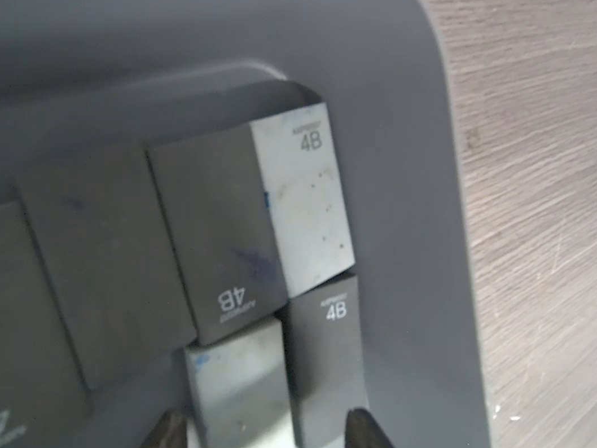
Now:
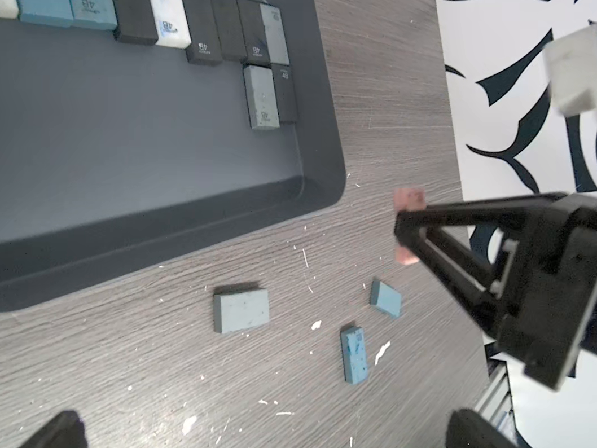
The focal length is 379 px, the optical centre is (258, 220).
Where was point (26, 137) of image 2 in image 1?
out of view
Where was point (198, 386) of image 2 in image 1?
out of view
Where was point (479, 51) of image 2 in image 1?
out of view
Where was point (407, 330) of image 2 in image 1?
out of view
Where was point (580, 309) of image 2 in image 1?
out of view
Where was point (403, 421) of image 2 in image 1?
out of view
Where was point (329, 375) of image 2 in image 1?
out of view
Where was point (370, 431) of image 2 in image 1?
out of view
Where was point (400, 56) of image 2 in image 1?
out of view
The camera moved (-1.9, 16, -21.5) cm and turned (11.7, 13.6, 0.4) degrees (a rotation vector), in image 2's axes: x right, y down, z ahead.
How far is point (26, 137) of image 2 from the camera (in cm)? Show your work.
In image 1: out of view, so can't triangulate
Depth ≈ 19.7 cm
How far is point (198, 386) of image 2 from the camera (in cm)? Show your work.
In image 1: out of view, so can't triangulate
Depth ≈ 25.5 cm
